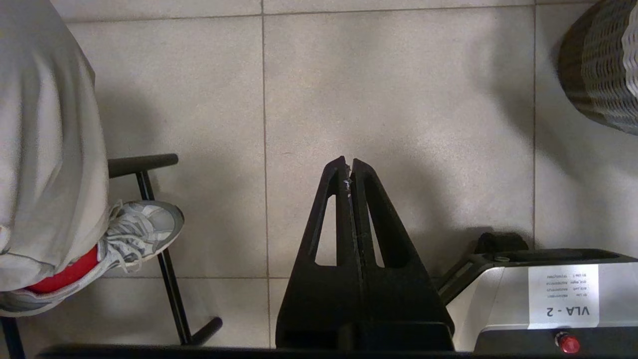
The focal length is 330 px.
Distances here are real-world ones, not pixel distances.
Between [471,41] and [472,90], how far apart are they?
104 millimetres

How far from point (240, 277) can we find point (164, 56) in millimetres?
522

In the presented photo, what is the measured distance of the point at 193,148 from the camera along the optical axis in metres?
0.724

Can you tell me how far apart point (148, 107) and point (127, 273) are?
392 millimetres

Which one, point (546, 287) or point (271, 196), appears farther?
point (271, 196)

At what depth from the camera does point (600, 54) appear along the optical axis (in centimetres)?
54.4

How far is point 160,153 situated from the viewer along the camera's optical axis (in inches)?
28.58

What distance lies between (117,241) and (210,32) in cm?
47.5

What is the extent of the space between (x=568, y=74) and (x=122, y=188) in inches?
38.53

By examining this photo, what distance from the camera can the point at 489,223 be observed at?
709 mm

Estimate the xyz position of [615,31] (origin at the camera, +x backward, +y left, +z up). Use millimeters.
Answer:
(-513, -467, 236)

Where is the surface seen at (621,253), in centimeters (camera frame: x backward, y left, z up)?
(-69.7, -65.2, -15.8)

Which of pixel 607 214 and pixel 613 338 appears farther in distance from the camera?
pixel 607 214

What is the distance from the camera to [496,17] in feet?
2.242

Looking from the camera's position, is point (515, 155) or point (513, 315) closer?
point (513, 315)

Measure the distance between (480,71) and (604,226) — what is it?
0.431 m

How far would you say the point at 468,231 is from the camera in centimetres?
71.3

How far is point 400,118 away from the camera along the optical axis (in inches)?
27.81

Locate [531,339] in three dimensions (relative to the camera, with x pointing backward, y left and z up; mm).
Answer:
(-474, -311, -235)

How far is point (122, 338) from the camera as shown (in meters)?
0.772

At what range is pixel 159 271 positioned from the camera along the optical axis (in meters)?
0.749
